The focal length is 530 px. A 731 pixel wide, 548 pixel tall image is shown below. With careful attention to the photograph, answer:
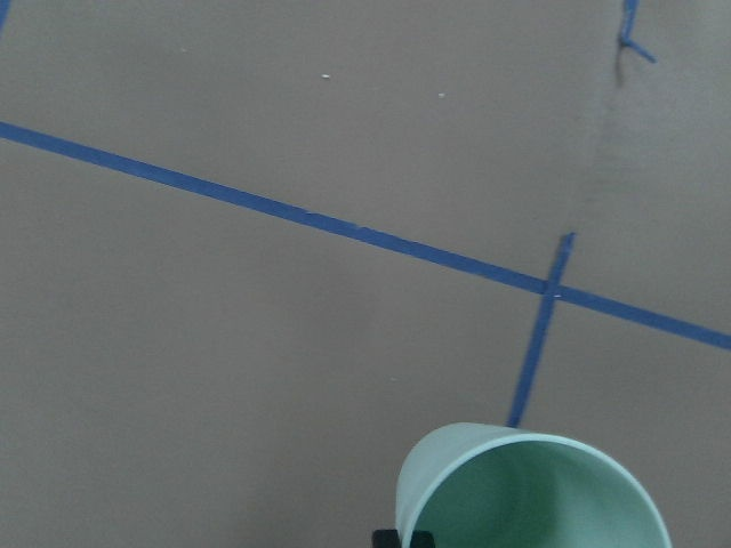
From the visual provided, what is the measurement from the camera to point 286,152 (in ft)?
1.127

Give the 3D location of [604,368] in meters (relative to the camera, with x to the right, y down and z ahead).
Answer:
(0.157, 0.060, 0.348)

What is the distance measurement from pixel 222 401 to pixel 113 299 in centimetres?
9.3

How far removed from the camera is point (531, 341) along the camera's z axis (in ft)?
1.137

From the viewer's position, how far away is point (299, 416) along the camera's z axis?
1.095ft

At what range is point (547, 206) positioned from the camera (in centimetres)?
35.4

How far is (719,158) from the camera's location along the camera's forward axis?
0.365 metres

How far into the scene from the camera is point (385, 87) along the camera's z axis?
1.149 ft

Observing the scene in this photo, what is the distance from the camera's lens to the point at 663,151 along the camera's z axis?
1.188ft

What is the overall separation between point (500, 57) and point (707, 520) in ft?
1.103

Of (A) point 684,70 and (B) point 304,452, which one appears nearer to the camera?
(B) point 304,452

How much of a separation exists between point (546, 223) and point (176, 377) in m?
0.259

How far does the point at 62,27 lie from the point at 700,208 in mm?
439

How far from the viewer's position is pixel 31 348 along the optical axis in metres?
0.326

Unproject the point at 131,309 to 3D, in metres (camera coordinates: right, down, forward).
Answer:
(-0.146, 0.021, 0.332)

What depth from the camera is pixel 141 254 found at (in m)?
0.334

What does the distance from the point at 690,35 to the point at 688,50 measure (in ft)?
0.037

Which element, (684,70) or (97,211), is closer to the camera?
(97,211)

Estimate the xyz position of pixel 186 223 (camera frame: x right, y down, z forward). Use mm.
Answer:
(-113, -34, 337)

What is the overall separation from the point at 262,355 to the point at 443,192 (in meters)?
0.158
